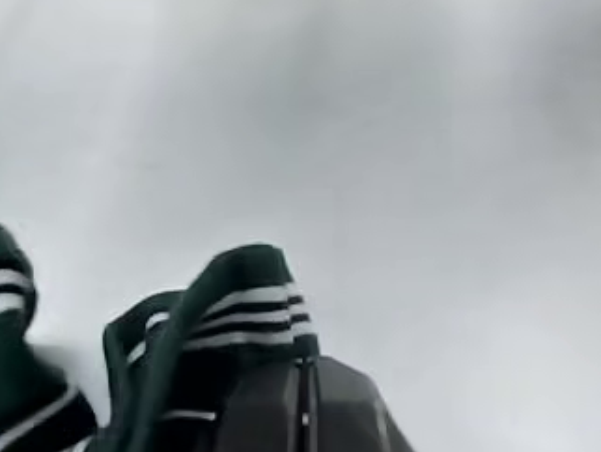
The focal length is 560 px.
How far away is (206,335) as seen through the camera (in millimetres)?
85

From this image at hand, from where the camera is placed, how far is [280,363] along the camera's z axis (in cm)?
7.9

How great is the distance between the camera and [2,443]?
0.097 meters

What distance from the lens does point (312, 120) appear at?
18.0cm

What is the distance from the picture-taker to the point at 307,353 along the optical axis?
8.5 centimetres

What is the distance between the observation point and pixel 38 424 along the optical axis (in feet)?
0.334

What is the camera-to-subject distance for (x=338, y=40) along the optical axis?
20.2 centimetres
